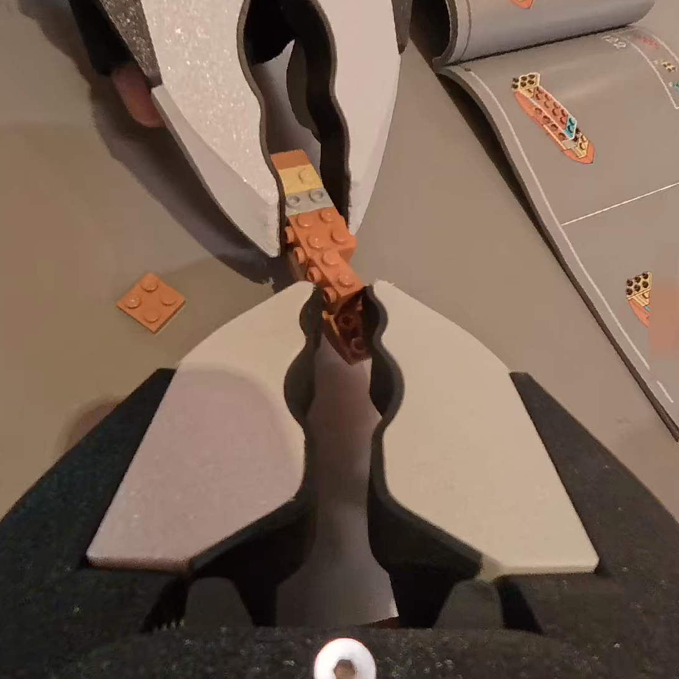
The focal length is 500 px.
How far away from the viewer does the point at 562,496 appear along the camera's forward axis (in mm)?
73

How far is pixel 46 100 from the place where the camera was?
19.5 centimetres

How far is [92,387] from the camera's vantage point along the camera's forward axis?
161 mm

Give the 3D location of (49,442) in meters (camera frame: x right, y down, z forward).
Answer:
(-0.087, 0.031, 0.154)

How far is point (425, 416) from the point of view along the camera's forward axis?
0.282 ft

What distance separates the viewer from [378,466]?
0.077 meters

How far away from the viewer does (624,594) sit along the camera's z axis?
0.201 feet

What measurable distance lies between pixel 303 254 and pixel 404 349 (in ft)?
0.195

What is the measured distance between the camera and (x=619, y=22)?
0.256 metres

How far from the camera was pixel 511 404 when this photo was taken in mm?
88

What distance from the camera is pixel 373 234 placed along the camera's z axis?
0.199m

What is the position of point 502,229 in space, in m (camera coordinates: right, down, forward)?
(0.070, -0.047, 0.212)

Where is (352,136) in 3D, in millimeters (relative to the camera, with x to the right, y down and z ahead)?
(4, -60, 147)

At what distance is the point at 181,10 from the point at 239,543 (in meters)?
0.124
